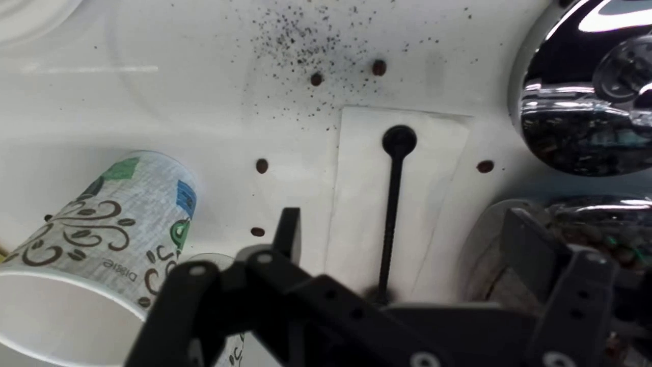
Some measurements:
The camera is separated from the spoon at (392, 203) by 26.7 cm.
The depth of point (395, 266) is 31.7 cm.
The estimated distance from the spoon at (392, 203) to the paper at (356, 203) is 2.6 cm.
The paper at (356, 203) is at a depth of 27.4 cm.
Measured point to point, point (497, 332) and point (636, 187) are 24.1 cm apart.
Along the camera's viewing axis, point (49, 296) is 20.8 cm out.
